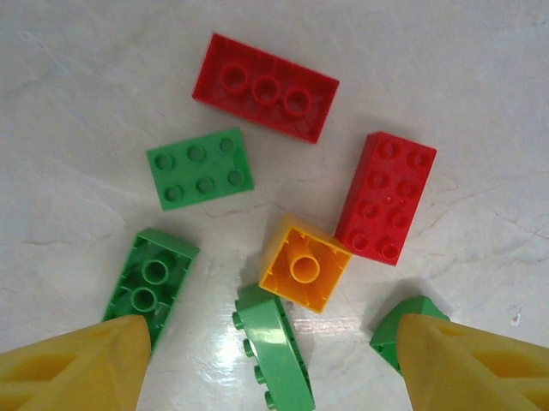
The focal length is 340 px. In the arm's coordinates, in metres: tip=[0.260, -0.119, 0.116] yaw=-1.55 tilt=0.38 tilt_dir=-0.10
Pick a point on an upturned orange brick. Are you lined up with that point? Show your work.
Upturned orange brick: pixel (304, 265)
Going straight down, the gripper lands at: (264, 274)
Error right in the picture: about 0.019 m
Error up in the picture: about 0.003 m
Picture right, in the arm's axes = (cos(yaw), sin(yaw)) = (cos(-1.55), sin(-1.55)) = (0.021, -1.000)
Picture up, in the arm's axes = (-sin(yaw), cos(yaw)) = (1.000, 0.021)
Move = error right * picture right + error up * picture up = 0.019 * (0.021, -1.000) + 0.003 * (1.000, 0.021) = (0.003, -0.019) m
Target = tip + move = (0.260, -0.119) + (0.003, -0.019) = (0.263, -0.138) m
Length of the move = sqrt(0.003^2 + (-0.019)^2) = 0.019 m
Lined up (within 0.02 m)? 0.019 < 0.02, so yes
